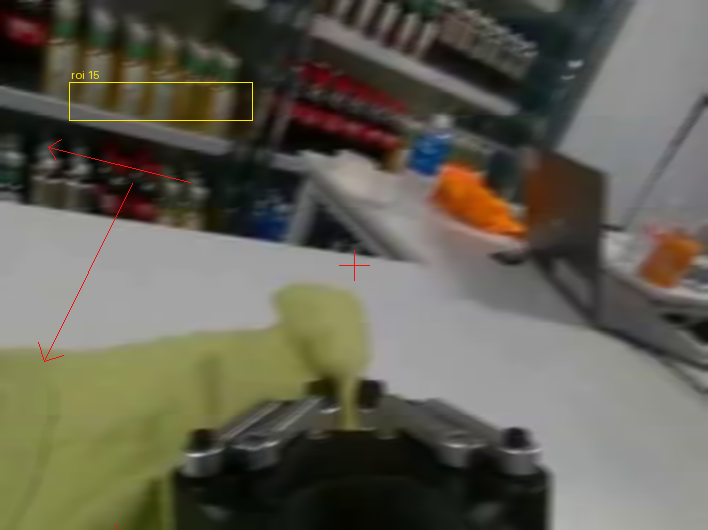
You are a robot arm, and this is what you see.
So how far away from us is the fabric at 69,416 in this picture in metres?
About 0.241 m
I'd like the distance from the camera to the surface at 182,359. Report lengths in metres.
About 0.305 m
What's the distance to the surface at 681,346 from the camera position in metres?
About 0.870 m
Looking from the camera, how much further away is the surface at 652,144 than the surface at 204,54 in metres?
About 2.098 m
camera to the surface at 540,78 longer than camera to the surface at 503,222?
Yes
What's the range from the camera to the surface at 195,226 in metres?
About 1.281 m
